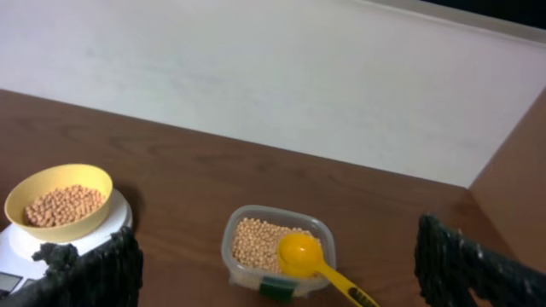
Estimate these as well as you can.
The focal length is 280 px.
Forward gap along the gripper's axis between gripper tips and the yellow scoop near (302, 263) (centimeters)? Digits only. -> 20.9
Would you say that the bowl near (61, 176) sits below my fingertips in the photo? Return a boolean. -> false
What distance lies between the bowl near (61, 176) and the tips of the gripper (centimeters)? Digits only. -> 43.9
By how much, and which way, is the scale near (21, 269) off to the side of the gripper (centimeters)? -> left by 31.1
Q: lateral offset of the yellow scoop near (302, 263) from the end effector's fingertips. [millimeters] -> right by 42
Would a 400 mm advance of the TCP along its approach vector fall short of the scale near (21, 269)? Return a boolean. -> false
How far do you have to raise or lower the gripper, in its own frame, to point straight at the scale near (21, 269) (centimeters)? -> down by 20.5
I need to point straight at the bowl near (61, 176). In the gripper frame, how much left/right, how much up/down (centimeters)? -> left by 31.1, down by 13.0
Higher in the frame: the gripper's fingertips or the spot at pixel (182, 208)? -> the spot at pixel (182, 208)
